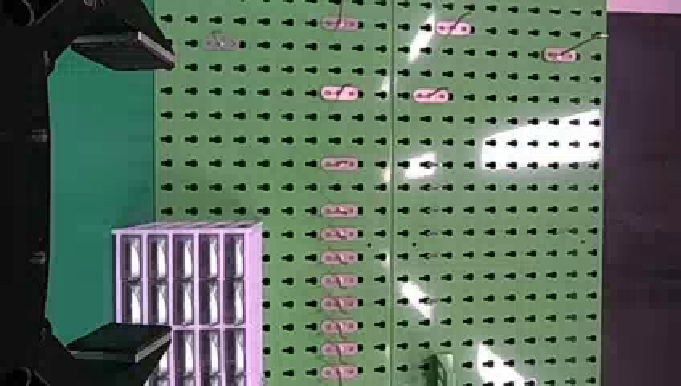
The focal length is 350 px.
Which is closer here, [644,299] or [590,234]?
[590,234]

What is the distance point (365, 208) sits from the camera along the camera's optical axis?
2.460ft

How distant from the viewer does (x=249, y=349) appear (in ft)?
1.96

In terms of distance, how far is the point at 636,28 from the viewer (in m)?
0.86

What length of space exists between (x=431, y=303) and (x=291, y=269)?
1.041 ft

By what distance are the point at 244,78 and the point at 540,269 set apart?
77.8cm

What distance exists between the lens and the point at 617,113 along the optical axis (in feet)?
2.82

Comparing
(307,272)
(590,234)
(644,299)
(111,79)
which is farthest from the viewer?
(644,299)

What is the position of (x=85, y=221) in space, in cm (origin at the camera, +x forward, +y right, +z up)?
(50.0, -36.9, -3.7)

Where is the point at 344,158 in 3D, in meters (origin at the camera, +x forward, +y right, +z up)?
(0.744, 0.011, 0.079)

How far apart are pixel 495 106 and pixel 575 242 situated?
0.36 metres

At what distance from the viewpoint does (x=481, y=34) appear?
765 mm

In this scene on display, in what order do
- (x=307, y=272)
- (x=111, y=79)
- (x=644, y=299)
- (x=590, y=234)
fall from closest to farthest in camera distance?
(x=111, y=79), (x=307, y=272), (x=590, y=234), (x=644, y=299)

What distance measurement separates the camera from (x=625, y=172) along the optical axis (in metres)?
0.87

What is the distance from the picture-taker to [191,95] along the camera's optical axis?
0.71 metres

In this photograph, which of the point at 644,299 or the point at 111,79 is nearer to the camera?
the point at 111,79

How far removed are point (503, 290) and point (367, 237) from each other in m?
0.34

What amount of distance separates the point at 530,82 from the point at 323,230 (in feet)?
1.87

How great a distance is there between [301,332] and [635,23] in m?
1.09

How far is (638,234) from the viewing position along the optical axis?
875mm

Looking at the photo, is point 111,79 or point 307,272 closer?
point 111,79

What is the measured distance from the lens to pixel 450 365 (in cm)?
73.0

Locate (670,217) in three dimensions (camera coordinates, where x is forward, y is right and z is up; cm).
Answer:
(87.9, 84.6, -5.8)
